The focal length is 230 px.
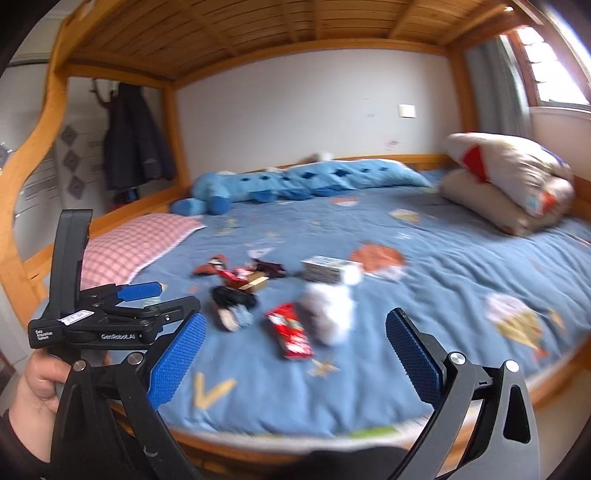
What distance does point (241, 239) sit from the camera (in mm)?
782

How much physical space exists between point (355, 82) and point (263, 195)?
3.092 feet

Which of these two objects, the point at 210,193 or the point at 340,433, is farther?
the point at 210,193

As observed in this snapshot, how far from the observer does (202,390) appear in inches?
9.73

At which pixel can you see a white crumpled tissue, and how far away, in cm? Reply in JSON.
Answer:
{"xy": [329, 310], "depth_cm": 30.7}

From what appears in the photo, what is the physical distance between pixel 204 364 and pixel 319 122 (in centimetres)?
137.6

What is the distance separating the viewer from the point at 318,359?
0.282 metres

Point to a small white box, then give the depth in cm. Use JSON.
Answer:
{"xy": [325, 270], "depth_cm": 42.0}

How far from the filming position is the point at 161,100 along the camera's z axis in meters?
1.118

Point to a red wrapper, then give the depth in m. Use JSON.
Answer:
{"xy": [290, 331], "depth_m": 0.305}

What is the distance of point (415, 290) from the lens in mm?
364

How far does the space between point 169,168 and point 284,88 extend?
0.881m

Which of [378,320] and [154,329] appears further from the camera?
[378,320]

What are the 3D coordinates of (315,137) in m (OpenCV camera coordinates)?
(0.130, -0.681, 1.282)

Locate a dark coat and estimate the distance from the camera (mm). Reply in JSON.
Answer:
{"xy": [137, 137], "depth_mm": 950}

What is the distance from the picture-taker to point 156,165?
3.507 feet

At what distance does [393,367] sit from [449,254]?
33.1 centimetres

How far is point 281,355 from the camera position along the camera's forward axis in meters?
0.294

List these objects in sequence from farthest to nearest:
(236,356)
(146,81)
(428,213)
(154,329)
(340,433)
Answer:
(146,81)
(428,213)
(236,356)
(340,433)
(154,329)

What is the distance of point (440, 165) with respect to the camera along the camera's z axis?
3.947ft

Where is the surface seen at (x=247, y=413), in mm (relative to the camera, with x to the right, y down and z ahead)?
(-57, 201, 218)
